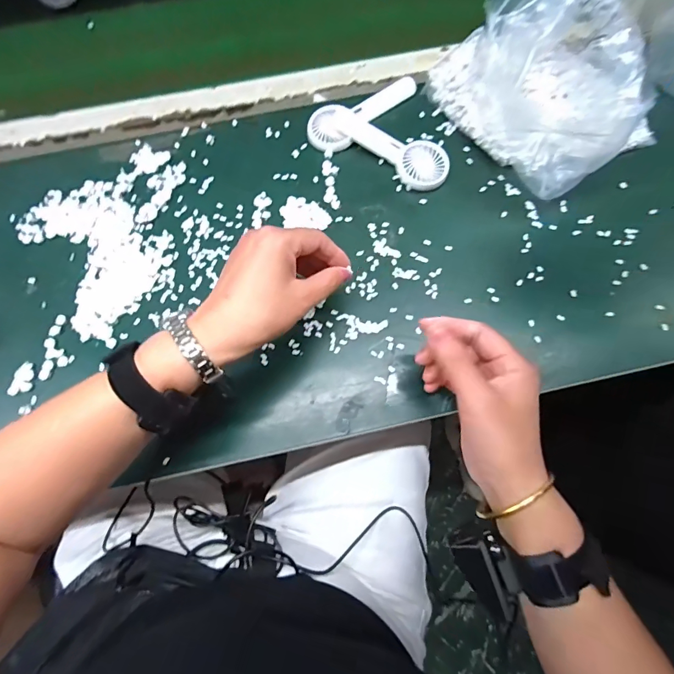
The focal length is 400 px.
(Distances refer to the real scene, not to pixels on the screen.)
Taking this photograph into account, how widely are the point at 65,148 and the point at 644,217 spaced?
67.9cm

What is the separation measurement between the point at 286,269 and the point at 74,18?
571 millimetres

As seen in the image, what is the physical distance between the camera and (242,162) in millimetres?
470

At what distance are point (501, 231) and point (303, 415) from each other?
11.43 inches

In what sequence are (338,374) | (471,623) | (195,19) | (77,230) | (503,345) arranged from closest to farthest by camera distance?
(503,345)
(338,374)
(77,230)
(195,19)
(471,623)

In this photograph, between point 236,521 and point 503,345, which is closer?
point 503,345

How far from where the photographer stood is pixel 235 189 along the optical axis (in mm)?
458

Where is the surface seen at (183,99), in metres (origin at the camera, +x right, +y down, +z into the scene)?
(-0.188, -0.292, 0.491)

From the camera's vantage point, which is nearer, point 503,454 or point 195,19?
point 503,454

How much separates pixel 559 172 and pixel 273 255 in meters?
0.316

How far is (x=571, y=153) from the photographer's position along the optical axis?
41.4 cm

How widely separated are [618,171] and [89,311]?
0.598 meters

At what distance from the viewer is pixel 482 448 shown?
290mm

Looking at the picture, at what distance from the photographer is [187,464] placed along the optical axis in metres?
0.372

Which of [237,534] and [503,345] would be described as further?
[237,534]

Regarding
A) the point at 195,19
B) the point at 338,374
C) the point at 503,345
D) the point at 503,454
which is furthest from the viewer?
the point at 195,19

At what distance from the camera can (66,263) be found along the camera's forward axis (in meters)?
0.434

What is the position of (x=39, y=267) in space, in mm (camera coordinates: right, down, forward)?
(-323, -76, 435)

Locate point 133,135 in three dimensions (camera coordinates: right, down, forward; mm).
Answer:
(-245, -243, 481)

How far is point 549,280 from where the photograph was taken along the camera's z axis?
418mm

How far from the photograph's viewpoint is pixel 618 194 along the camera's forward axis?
0.447m

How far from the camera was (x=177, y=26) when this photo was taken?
0.558 m

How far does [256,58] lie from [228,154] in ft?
0.747
